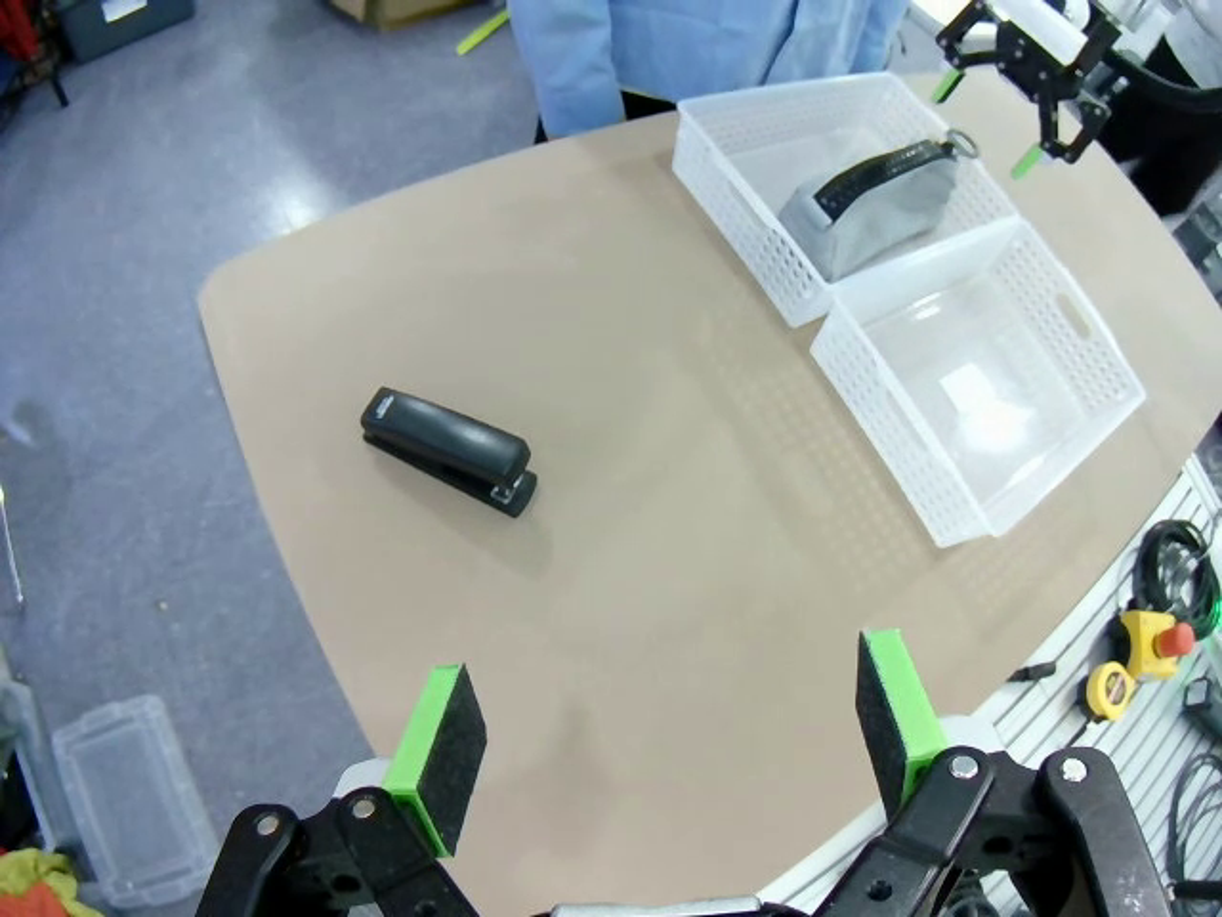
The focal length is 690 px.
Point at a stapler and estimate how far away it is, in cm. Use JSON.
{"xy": [449, 449], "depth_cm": 40.6}
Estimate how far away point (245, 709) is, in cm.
117.8
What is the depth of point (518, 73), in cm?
188.2
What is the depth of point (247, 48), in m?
1.809
